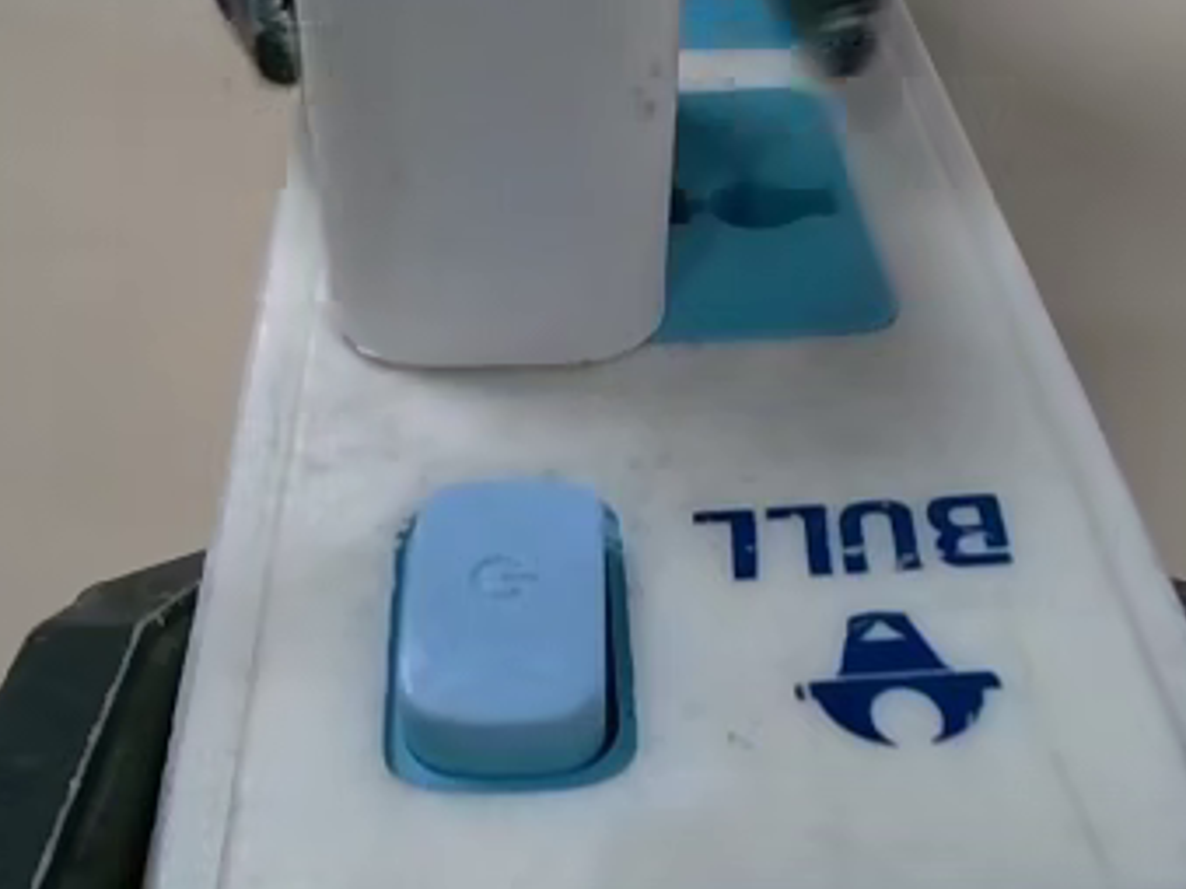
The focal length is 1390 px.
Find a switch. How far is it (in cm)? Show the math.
Location: (502, 677)
Opposite edges: (397, 631), (606, 631)
Span in the image = 606 - 397 = 209 px
Physical span ≈ 1.1 cm
Distance = focal length · physical span / span in the image = 1390 · 1.1 / 209 = 7.3 cm
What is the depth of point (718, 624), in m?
0.074
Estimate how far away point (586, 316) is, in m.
0.087
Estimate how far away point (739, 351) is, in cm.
8.9
